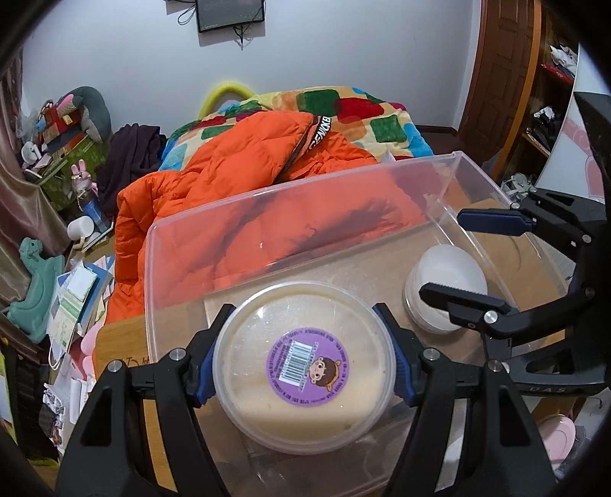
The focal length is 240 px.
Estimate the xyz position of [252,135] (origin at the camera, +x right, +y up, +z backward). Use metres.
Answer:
(-0.064, 0.136, -0.257)

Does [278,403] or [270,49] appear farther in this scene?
[270,49]

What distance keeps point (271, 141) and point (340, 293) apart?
230 mm

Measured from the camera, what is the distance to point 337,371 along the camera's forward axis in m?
0.073

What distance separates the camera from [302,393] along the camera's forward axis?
0.224 feet

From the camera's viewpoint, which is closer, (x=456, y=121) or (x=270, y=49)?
(x=270, y=49)

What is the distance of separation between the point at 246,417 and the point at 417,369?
0.202 ft

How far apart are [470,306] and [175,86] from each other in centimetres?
171.7

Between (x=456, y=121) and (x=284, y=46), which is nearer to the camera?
(x=284, y=46)

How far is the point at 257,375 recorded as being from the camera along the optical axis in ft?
0.232

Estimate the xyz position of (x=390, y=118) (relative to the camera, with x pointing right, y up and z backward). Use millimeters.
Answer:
(253, 384, -597)

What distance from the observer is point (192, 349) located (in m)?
0.075

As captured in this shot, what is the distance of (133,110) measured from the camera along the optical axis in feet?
3.469

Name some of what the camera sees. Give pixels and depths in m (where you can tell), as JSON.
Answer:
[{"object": "clear plastic bin", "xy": [302, 195]}, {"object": "pink disc", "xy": [558, 436]}, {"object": "wooden table", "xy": [118, 354], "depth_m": 0.135}, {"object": "orange jacket", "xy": [229, 180], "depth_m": 0.227}]

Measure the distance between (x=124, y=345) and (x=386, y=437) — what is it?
21.0 cm

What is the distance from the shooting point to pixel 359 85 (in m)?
1.451

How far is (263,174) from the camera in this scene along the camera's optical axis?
240mm

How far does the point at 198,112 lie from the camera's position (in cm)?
128.7
